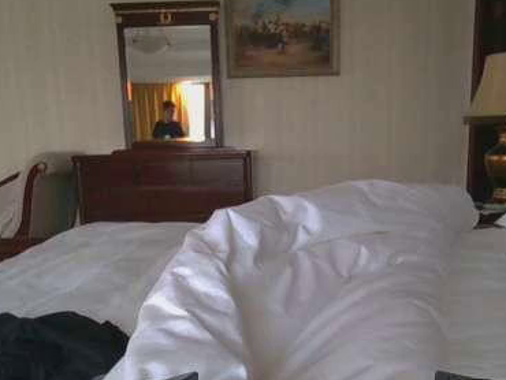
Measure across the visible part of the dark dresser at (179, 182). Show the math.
Actual size ~ 111.7 cm
Edge pixels: (78, 184), (251, 182)
Size in pixels = sqrt((251 - 78)**2 + (184 - 182)**2) = 173 px
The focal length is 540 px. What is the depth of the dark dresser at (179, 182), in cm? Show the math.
Distance from the camera = focal length * actual size / size in pixels = 540 * 111.7 / 173 = 348.7 cm
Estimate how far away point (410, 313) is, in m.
0.702
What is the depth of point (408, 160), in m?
3.868
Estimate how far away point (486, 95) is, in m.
2.566
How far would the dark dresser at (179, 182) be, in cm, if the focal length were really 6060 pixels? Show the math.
Distance from the camera = focal length * actual size / size in pixels = 6060 * 111.7 / 173 = 3912.7 cm
